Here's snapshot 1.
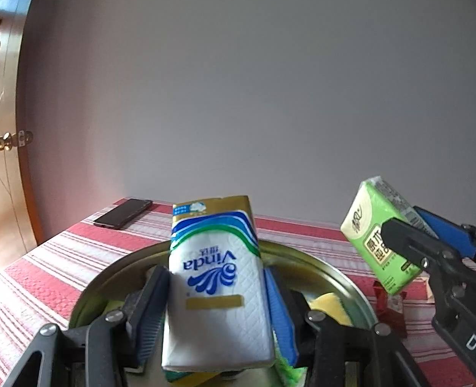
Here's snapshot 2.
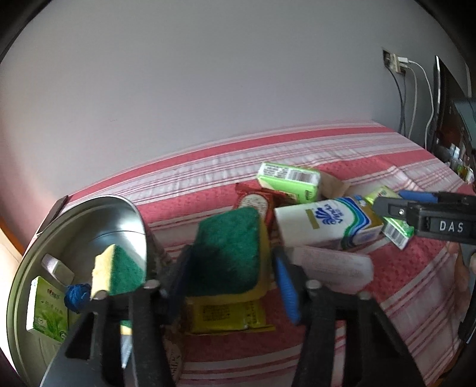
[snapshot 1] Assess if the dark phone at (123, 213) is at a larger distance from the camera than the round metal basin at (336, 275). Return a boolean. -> true
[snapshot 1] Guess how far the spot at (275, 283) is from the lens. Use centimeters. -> around 9.5 cm
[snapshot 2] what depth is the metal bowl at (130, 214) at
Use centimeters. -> around 16.8 cm
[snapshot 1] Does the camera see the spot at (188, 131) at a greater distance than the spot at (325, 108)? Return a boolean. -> true
